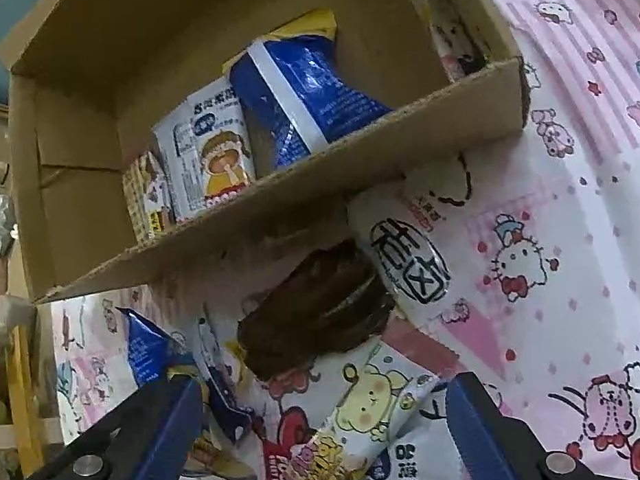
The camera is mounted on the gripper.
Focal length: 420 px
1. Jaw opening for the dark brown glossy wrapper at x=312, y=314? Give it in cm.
Probably around 4.5 centimetres.
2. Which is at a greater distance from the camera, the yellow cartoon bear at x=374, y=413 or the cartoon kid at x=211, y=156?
The cartoon kid is further away.
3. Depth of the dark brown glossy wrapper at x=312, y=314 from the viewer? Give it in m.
Maybe 0.211 metres.
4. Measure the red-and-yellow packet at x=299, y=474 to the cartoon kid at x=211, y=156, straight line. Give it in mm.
I get 183 millimetres.
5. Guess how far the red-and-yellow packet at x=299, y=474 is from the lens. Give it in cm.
18.4 centimetres or so.
